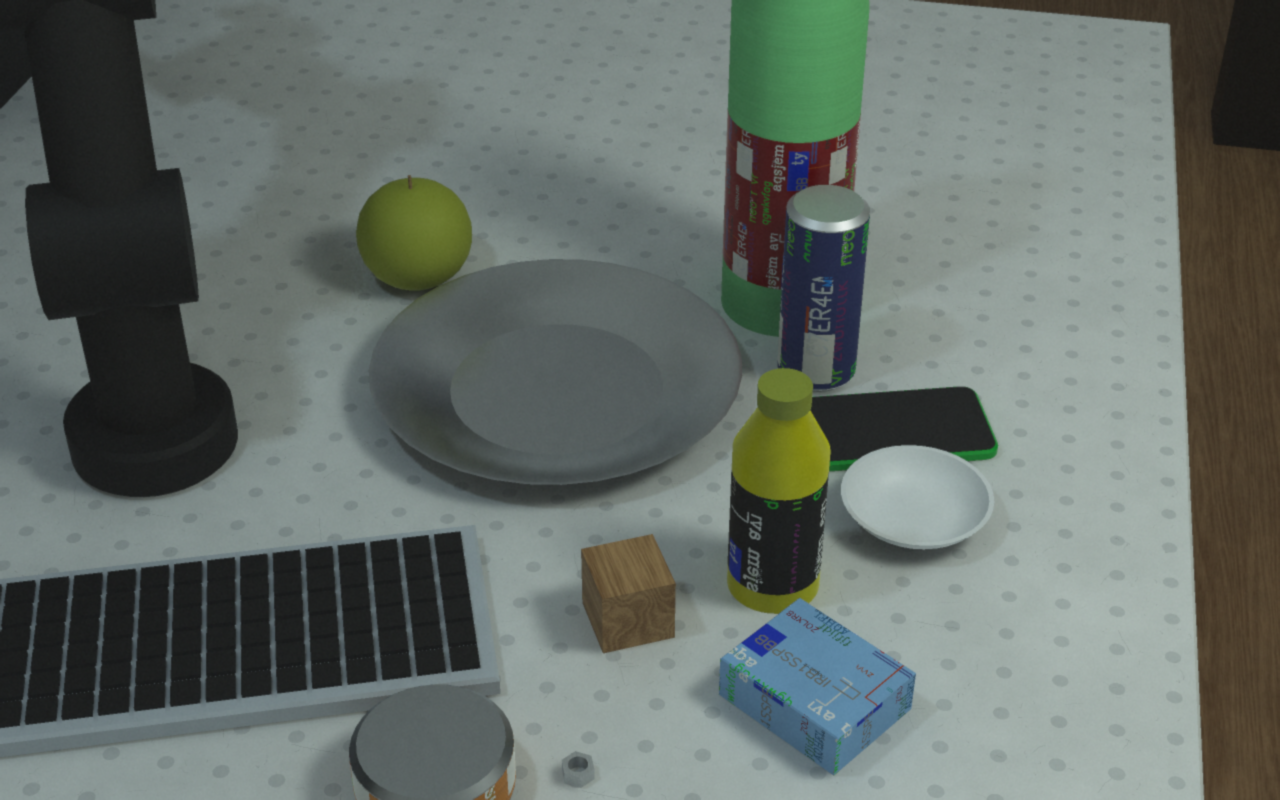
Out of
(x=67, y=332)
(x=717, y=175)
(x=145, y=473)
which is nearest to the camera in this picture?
(x=145, y=473)

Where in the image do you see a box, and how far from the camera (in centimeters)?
[816,685], 100.4 centimeters

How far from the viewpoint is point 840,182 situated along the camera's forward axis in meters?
1.239

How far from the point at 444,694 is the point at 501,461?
0.727ft

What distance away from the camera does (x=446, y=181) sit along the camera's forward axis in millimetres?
1463

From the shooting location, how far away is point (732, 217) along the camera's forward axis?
1.270 metres

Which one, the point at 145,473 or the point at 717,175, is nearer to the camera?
the point at 145,473

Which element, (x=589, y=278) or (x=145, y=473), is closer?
(x=145, y=473)

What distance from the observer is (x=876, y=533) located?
1.113 m

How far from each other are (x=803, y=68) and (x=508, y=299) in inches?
10.91

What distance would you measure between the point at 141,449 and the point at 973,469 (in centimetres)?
51.3

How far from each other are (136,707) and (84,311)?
24.1cm

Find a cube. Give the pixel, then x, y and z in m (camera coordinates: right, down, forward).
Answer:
[628, 593], at (-0.006, 0.107, 1.040)

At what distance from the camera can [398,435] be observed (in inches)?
46.44

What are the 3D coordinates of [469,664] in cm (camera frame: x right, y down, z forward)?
(-9.4, 14.6, 103.3)

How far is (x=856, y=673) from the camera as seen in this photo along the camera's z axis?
3.316 feet

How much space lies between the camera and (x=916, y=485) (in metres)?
1.172

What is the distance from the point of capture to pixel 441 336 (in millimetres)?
1283

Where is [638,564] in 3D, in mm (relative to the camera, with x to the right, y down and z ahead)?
(-1, 93, 1059)
